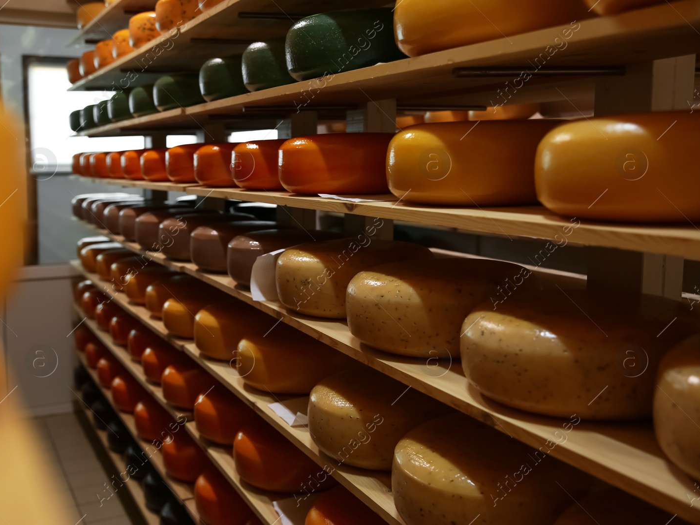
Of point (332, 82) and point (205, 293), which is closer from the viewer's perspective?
point (332, 82)

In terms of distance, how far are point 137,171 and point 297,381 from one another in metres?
1.73

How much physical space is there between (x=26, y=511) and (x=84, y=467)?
3.88m

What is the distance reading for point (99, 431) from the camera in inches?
153

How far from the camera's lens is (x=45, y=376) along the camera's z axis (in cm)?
448

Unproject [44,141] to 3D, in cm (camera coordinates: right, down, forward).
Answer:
(-228, -90, 479)

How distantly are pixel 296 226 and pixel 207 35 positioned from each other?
2.47ft

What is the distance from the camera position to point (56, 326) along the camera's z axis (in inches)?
182

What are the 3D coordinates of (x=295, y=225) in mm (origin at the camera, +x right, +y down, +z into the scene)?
(-212, -143, 2510)

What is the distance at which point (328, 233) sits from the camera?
2.09m

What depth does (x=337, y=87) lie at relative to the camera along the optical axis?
1488mm

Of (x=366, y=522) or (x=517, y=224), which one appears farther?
(x=366, y=522)

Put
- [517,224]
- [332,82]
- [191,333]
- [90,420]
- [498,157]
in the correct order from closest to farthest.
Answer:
1. [517,224]
2. [498,157]
3. [332,82]
4. [191,333]
5. [90,420]

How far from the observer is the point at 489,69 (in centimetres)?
110

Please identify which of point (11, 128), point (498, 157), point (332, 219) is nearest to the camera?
point (11, 128)

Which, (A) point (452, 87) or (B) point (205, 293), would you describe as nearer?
(A) point (452, 87)

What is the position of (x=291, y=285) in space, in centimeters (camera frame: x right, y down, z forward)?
(-14, 6, 161)

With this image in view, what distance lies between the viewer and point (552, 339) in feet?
3.06

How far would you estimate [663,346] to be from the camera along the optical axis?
36.8 inches

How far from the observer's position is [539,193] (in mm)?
919

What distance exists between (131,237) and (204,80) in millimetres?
1413

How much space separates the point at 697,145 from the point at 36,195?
4.88m

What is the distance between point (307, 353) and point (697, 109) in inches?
50.1
